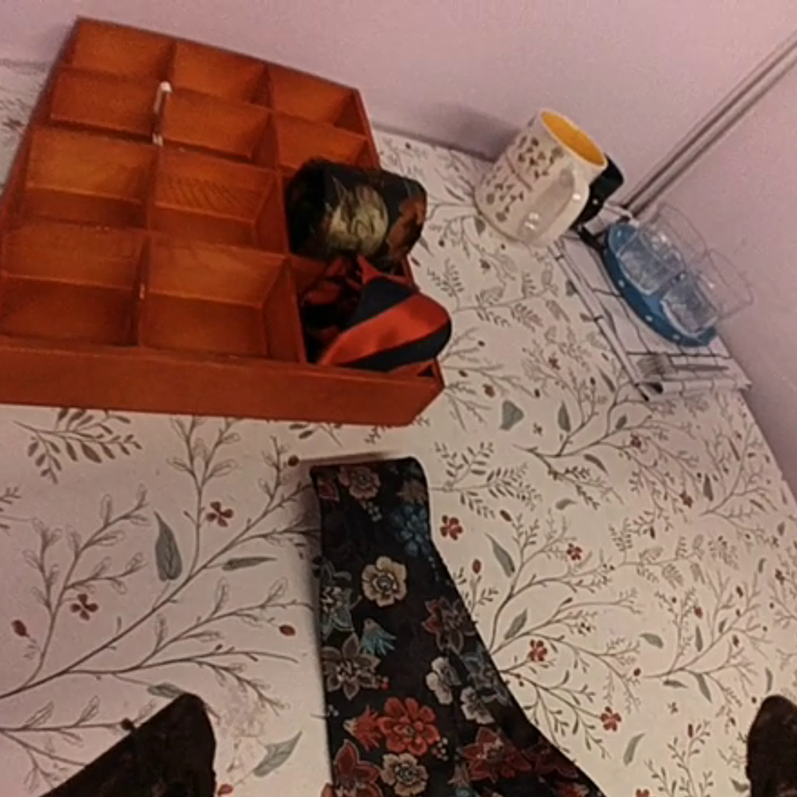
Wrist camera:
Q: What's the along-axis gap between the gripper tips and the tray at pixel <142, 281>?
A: 0.222 metres
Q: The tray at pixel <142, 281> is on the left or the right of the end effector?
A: Left
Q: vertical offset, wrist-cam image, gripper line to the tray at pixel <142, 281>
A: 0.034 metres up
